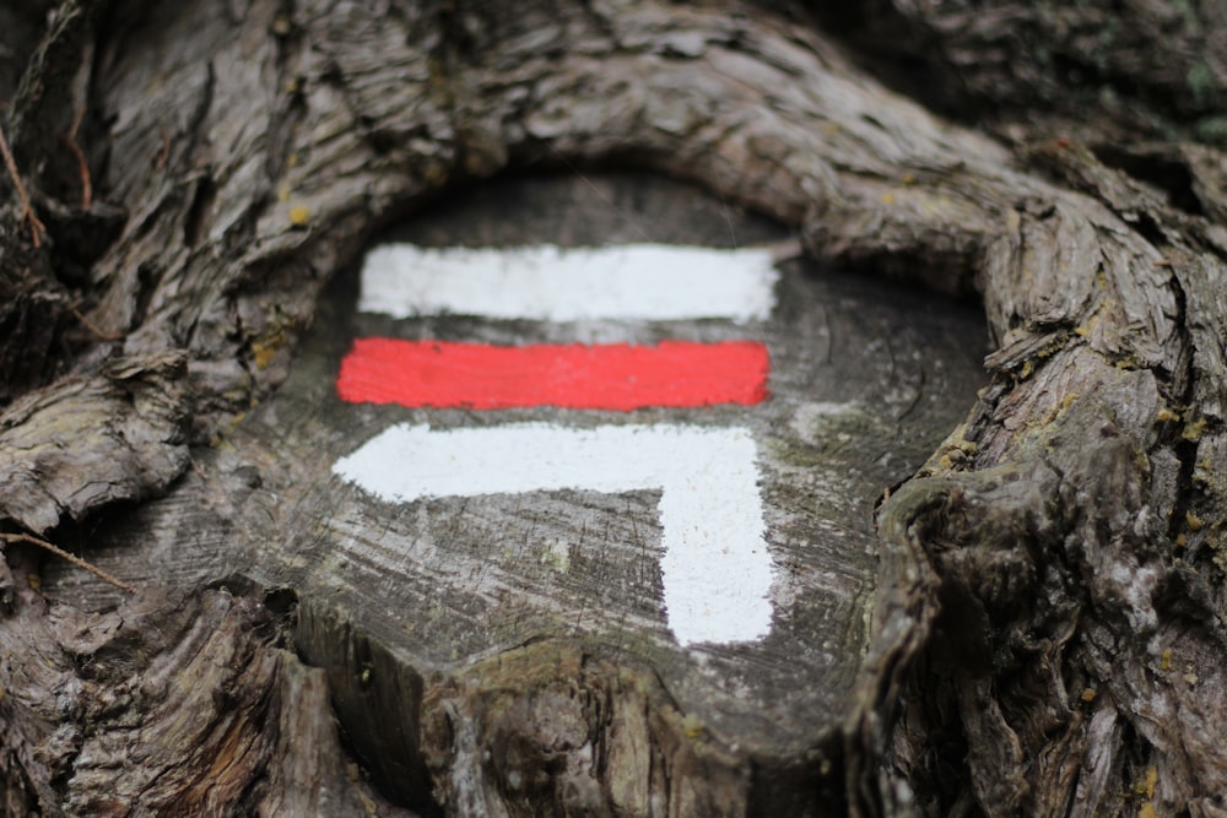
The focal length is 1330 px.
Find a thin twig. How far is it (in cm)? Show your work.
Location: (80, 158)
Edge pixels: (77, 106), (88, 209)
Size in the image = √((88 − 77)² + (209 − 106)²) = 104 px
True size ≈ 2.7 cm
Depth = focal length × true size ÷ size in the image = 1330 × 2.7 ÷ 104 = 34.5 cm
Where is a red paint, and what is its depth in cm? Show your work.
Location: (553, 375)
Edge pixels: (340, 375), (763, 375)
Size in the image = 763 − 340 = 423 px
True size ≈ 10.6 cm
Depth = focal length × true size ÷ size in the image = 1330 × 10.6 ÷ 423 = 33.3 cm
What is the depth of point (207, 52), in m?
0.363
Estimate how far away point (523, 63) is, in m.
0.382
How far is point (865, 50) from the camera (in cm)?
41.6
